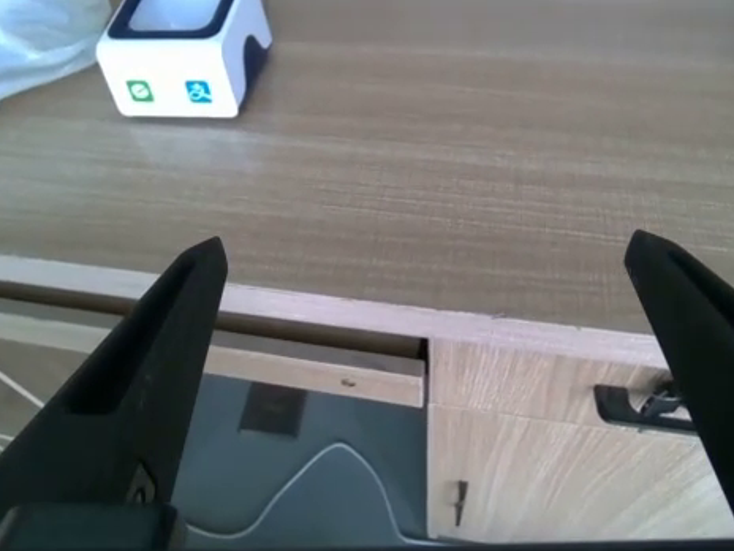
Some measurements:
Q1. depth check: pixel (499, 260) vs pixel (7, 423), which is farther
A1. pixel (7, 423)

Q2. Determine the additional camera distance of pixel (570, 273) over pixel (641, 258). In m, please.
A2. 0.18 m

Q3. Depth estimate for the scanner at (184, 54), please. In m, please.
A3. 0.36 m

